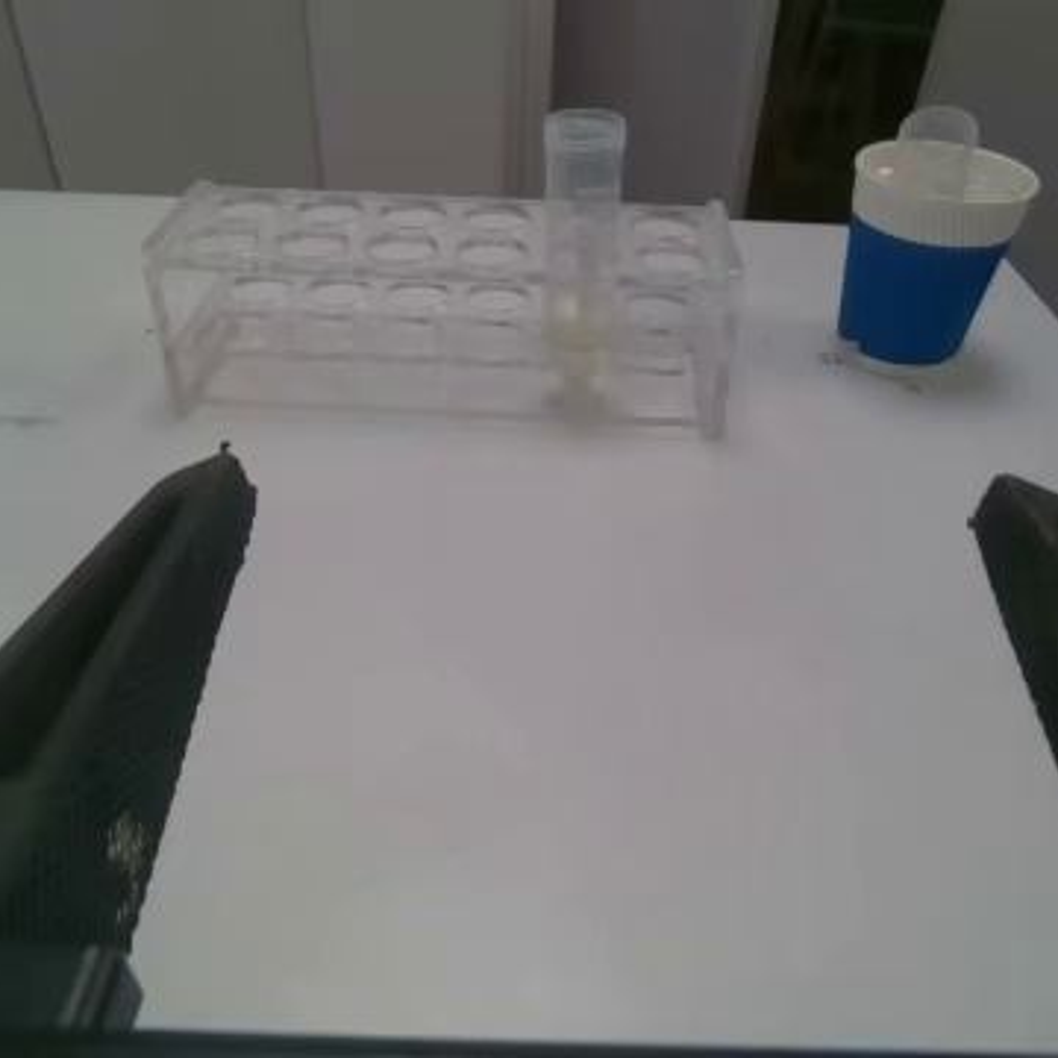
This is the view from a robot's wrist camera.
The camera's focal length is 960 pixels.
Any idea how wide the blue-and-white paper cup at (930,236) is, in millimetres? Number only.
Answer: 65
